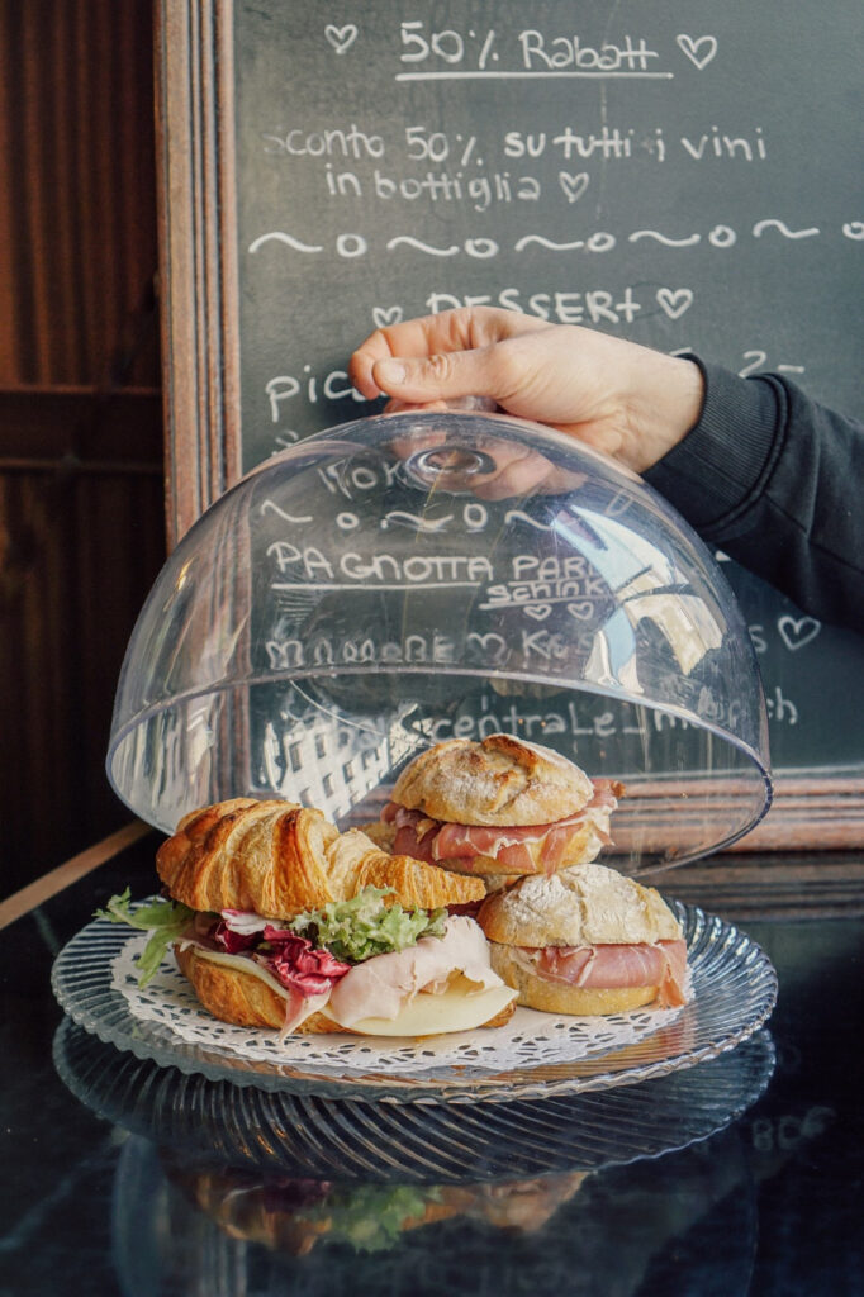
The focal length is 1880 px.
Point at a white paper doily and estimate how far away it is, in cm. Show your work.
Pixel: (380, 1049)
Opposite edges: (131, 1011), (664, 1026)
Apparent size = √((664 − 131)² + (1026 − 1011)²) = 533 px
Actual size ≈ 21.2 cm
Depth = focal length × actual size / apparent size = 1880 × 21.2 / 533 = 74.8 cm
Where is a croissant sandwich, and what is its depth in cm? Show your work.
Pixel: (314, 926)
Opposite edges: (112, 899), (513, 992)
Apparent size = √((513 − 112)² + (992 − 899)²) = 412 px
Actual size ≈ 16.8 cm
Depth = focal length × actual size / apparent size = 1880 × 16.8 / 412 = 76.7 cm
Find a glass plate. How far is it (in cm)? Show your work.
Pixel: (649, 1058)
Opposite edges: (84, 1026), (763, 1021)
Apparent size = √((763 − 84)² + (1026 − 1021)²) = 679 px
Actual size ≈ 26.9 cm
Depth = focal length × actual size / apparent size = 1880 × 26.9 / 679 = 74.5 cm
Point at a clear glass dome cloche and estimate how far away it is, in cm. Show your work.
Pixel: (445, 633)
Opposite edges: (139, 617), (751, 649)
Apparent size = √((751 − 139)² + (649 − 617)²) = 613 px
Actual size ≈ 26.6 cm
Depth = focal length × actual size / apparent size = 1880 × 26.6 / 613 = 81.6 cm
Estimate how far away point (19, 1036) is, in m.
0.799
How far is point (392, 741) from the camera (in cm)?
97.9
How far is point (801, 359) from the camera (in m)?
1.142
